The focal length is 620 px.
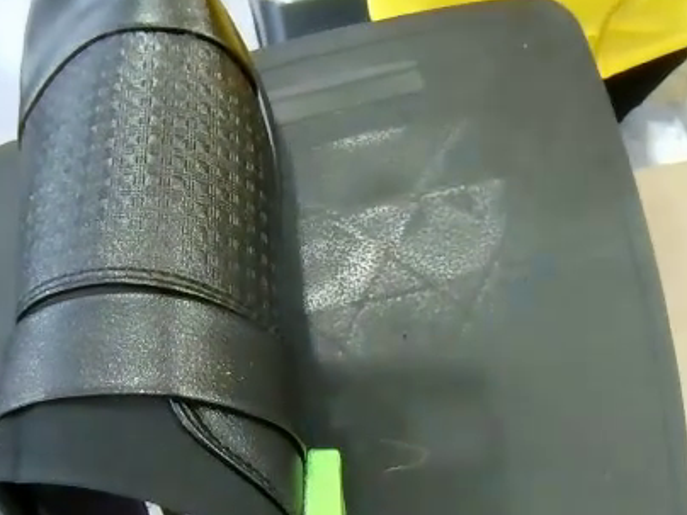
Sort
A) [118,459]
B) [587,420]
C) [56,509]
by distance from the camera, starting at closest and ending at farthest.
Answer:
[118,459], [56,509], [587,420]

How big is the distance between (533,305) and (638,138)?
1.34 meters

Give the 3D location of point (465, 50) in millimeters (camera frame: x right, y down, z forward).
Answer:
(49, -83, 237)

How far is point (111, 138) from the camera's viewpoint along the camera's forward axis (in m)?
0.13

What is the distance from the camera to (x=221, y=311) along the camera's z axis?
0.12m

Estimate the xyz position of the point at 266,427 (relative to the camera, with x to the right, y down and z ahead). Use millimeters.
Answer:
(-15, 34, 119)

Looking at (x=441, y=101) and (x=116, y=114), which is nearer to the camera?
(x=116, y=114)

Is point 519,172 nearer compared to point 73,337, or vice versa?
point 73,337

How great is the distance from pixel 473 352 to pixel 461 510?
0.199 feet

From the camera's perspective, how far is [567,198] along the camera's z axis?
229 millimetres

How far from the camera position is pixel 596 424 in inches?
8.65

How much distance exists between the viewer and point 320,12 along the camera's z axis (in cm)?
103.5

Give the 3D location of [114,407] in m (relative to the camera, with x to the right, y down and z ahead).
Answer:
(-0.042, 0.027, 0.106)

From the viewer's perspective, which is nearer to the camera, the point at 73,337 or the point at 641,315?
the point at 73,337

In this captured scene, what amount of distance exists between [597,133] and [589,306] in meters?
0.07

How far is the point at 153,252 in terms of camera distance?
0.12m

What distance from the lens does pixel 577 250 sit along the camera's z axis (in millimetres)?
227

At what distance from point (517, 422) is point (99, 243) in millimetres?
166

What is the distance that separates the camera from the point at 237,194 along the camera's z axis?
13.9 centimetres

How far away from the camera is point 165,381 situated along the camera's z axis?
0.361ft

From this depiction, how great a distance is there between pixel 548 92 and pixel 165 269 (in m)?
0.18

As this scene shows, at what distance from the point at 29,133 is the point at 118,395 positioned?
8.1 cm

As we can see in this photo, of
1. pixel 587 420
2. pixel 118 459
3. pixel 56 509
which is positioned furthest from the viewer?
pixel 587 420
